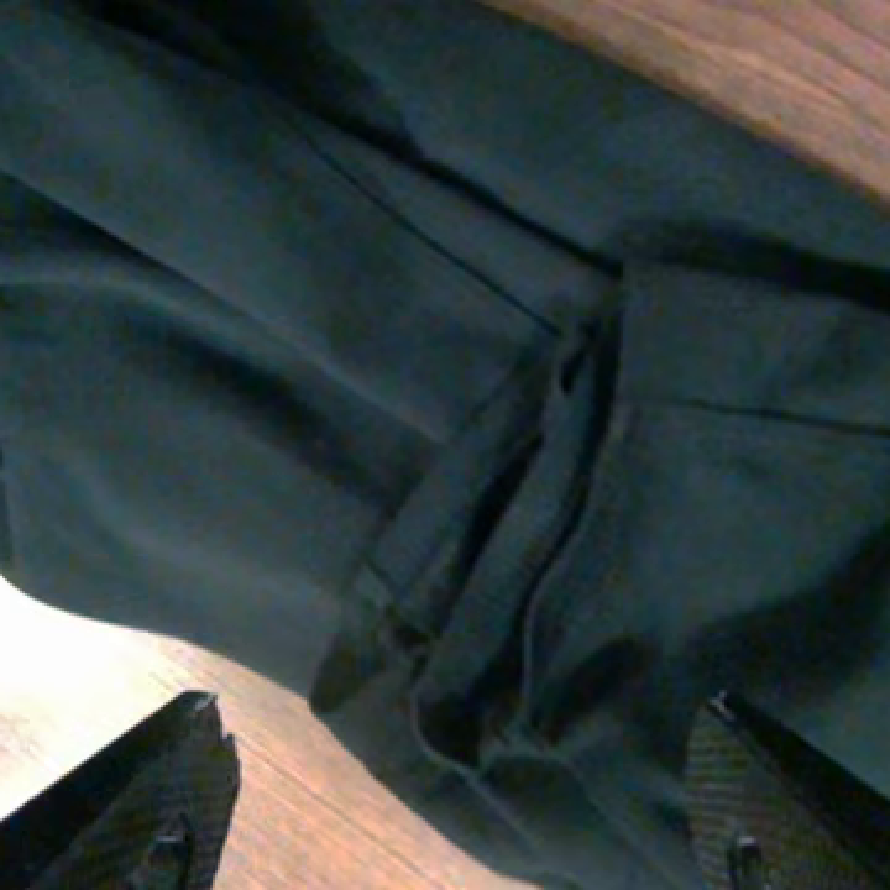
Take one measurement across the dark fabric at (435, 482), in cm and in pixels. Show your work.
Actual size: about 18.0 cm
Edge pixels: (311, 695), (663, 95)
Size in pixels = sqrt((663 - 311)^2 + (695 - 95)^2) = 696 px
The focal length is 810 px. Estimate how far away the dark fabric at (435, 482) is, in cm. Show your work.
Distance = focal length * actual size / size in pixels = 810 * 18.0 / 696 = 20.9 cm
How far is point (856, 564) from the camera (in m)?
0.18
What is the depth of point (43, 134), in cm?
21.8
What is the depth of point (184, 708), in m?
0.09
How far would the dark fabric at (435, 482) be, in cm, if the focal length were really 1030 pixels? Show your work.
Distance = focal length * actual size / size in pixels = 1030 * 18.0 / 696 = 26.6 cm
